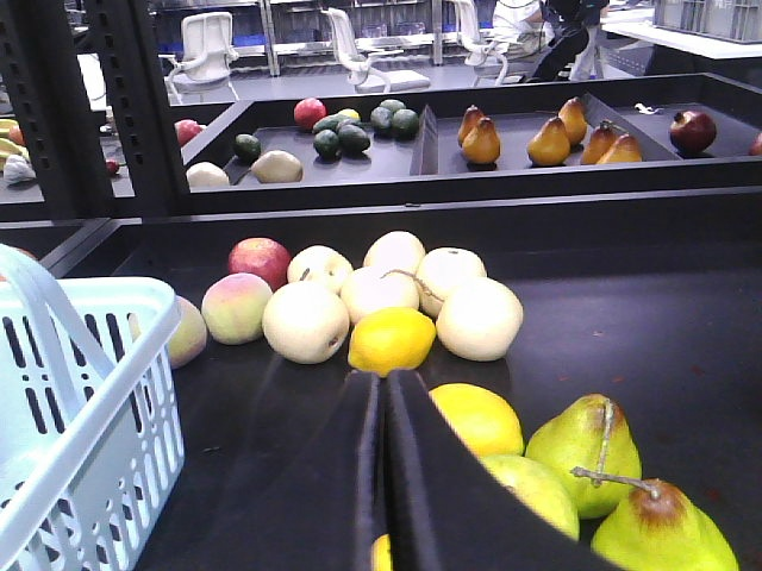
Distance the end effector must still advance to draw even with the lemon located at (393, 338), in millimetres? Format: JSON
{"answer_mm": 382}

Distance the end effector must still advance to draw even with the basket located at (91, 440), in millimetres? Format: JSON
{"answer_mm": 153}

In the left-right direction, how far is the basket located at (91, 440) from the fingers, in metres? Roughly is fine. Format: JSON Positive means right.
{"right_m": -0.14}

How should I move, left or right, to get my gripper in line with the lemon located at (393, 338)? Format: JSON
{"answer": "right"}

